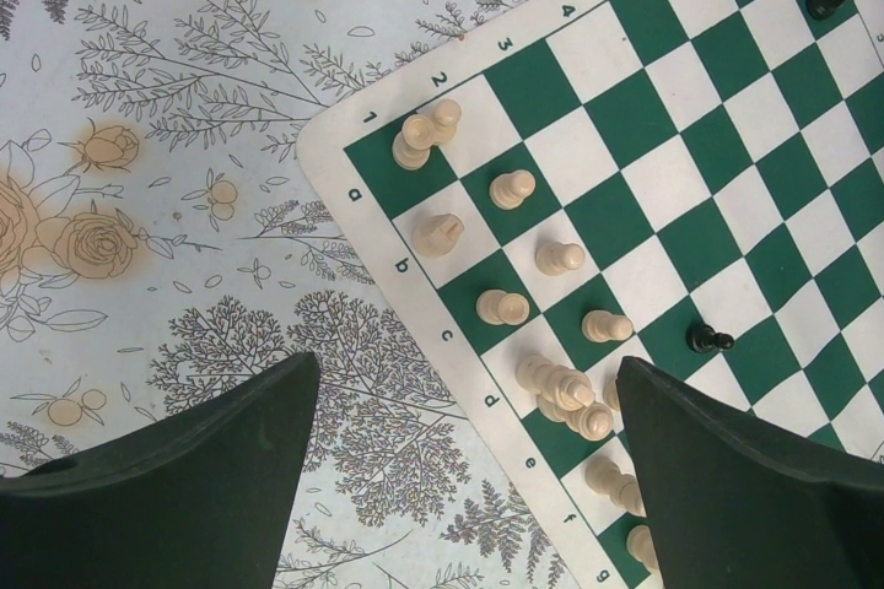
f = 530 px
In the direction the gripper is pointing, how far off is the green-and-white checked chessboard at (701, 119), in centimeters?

Still 16.8 cm.

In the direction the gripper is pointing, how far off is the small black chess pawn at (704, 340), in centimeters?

Still 7.7 cm.

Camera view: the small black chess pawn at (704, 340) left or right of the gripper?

I'm going with right.

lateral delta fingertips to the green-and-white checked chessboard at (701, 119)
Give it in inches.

Estimate: 4.7 in to the right.

